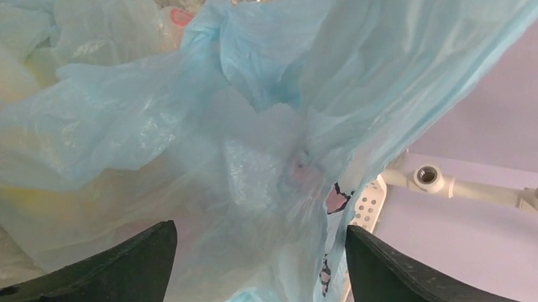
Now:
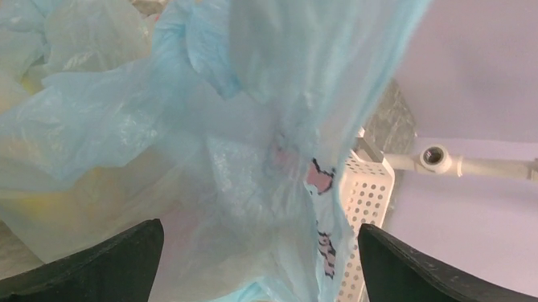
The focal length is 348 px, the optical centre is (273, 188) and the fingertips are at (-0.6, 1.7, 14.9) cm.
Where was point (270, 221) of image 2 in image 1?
[279, 237]
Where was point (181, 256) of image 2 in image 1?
[180, 264]
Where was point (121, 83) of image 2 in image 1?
[141, 80]
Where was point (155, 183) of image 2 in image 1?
[163, 188]
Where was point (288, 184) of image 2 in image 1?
[306, 203]
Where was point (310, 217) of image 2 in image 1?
[321, 237]
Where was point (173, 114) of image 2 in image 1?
[191, 119]
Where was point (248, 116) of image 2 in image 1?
[271, 128]
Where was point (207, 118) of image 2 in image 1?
[227, 127]
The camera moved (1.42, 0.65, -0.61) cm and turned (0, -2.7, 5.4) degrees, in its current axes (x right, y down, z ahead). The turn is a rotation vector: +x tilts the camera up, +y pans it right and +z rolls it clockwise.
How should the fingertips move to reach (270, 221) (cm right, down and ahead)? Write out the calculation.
Match in image 1: (279, 237)
Lens distortion: small
Without the rotation = (279, 237) rotated by (0, 2.7, -5.4) degrees = (300, 236)
Shift in x = 300 − 270 = 30 px
Pixels from centre = 300 − 273 = 27 px
Depth = (focal length × move right − pixels from centre × move ahead) ÷ shift = (348 × 1.42 − 27 × (-0.61)) ÷ 30 = (494.16 − (-16.47)) ÷ 30 = 510.63 ÷ 30 = 17.0 cm
Right of the camera = (x − centre x) × depth ÷ focal length = (270 − 273) × 17.0 ÷ 348 = -0.1 cm
Down from the camera = (y − centre y) × depth ÷ focal length = (221 − 188) × 17.0 ÷ 348 = 1.6 cm
Offset = (right, down, depth) − fingertips = (-0.1, 1.6, 17.0) − (-0.6, 1.7, 14.9) = (0.5, -0.1, 2.1) cm
Between the fingers? maybe
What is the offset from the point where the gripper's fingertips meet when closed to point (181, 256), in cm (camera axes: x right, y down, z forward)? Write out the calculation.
Match in image 1: (180, 264)
Lens distortion: small
Without the rotation = (180, 264) rotated by (0, 2.7, -5.4) degrees = (205, 271)
Shift in x = 205 − 181 = 24 px
Pixels from centre = 205 − 273 = -68 px
Depth = (focal length × move right − pixels from centre × move ahead) ÷ shift = (348 × 1.42 − (-68) × (-0.61)) ÷ 24 = (494.16 − 41.48) ÷ 24 = 452.68 ÷ 24 = 18.9 cm
Right of the camera = (x − centre x) × depth ÷ focal length = (181 − 273) × 18.9 ÷ 348 = -5.0 cm
Down from the camera = (y − centre y) × depth ÷ focal length = (256 − 188) × 18.9 ÷ 348 = 3.7 cm
Offset = (right, down, depth) − fingertips = (-5.0, 3.7, 18.9) − (-0.6, 1.7, 14.9) = (-4.4, 2.0, 4.0) cm
Between the fingers? no
